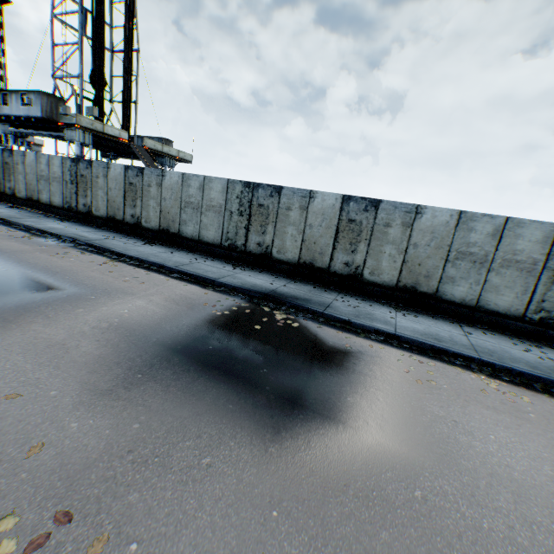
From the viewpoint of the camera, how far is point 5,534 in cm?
216

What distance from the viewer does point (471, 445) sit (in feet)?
12.9

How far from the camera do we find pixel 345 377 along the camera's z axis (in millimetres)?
5086

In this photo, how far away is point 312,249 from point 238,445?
8189mm

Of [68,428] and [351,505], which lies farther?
[68,428]

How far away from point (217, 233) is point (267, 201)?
108 inches

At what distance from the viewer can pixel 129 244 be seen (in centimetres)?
1216

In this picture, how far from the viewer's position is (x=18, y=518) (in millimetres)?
2277

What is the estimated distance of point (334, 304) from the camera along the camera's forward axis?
862cm

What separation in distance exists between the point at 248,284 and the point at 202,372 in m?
4.83

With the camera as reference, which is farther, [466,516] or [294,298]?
[294,298]

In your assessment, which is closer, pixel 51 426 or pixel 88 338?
pixel 51 426

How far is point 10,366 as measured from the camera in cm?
396

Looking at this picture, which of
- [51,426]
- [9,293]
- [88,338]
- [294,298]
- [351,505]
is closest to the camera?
[351,505]

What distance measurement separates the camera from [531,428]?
14.8 ft

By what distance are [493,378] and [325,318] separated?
390cm

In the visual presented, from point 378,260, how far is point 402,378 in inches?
206

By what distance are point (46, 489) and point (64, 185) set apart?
18197mm

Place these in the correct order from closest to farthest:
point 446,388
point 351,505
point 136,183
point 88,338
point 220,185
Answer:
point 351,505, point 88,338, point 446,388, point 220,185, point 136,183

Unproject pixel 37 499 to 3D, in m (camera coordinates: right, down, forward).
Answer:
(-2.10, 1.95, 2.43)

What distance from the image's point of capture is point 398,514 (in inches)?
111

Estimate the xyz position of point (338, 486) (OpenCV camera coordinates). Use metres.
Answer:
(0.67, 2.27, 3.01)

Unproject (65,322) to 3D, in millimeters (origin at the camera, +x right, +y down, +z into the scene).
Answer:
(-4101, 881, 5367)
